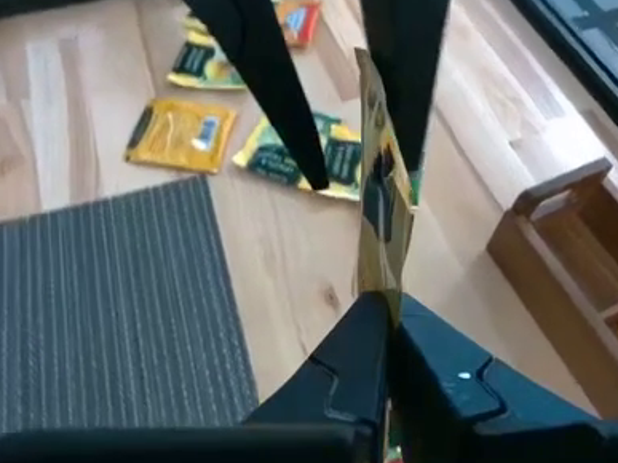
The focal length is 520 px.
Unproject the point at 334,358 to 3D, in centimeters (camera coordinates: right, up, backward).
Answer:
(0.4, -1.8, -7.5)

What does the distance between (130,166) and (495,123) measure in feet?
0.955

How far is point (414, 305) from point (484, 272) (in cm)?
27.1

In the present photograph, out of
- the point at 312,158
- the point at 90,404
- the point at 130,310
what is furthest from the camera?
the point at 130,310

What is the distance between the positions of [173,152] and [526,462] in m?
0.387

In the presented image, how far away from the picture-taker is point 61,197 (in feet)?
1.272

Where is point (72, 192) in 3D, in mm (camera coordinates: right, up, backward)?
(-172, 29, -390)

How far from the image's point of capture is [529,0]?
479mm

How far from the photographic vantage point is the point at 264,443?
34 mm

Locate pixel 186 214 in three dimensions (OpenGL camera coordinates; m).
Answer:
(-0.087, 0.012, -0.377)

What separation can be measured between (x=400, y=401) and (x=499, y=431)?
36 millimetres

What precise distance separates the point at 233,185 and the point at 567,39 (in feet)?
1.057

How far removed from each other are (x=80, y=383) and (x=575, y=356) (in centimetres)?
29.8

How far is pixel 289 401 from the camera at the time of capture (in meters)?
0.063

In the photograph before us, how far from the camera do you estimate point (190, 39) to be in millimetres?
472

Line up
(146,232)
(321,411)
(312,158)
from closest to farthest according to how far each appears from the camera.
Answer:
(321,411) → (312,158) → (146,232)

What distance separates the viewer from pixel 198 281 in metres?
0.350

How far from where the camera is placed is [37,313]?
34.1cm

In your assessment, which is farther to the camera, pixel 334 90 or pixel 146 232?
pixel 334 90

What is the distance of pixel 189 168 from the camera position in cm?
39.6

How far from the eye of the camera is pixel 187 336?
33.0 centimetres

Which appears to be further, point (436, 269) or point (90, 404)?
point (436, 269)

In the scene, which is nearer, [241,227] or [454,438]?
[454,438]
